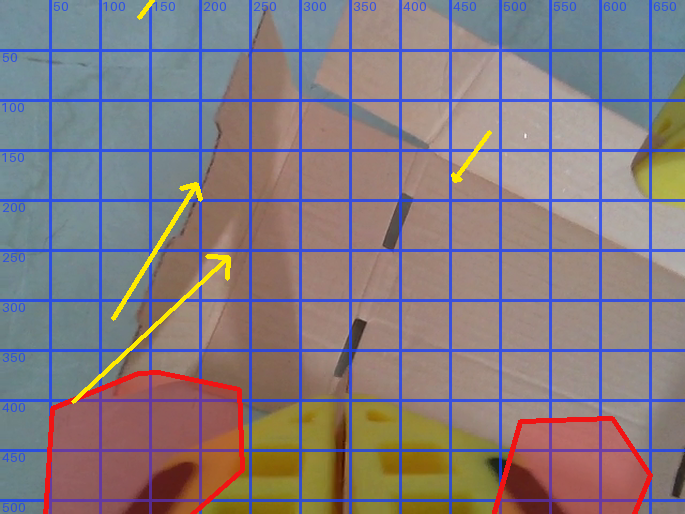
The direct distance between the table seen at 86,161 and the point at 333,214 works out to 3.3 inches.
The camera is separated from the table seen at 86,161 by 5.4 inches.
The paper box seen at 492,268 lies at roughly 6.0 inches from the camera.
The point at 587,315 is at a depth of 6.3 inches.
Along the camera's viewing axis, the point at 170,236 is 5.4 inches out.
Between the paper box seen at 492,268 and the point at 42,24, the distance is 7.1 inches.
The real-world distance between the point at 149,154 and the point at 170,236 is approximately 1.2 inches.
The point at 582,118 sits 5.2 inches from the camera.
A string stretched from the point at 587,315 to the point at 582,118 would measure 2.9 inches.
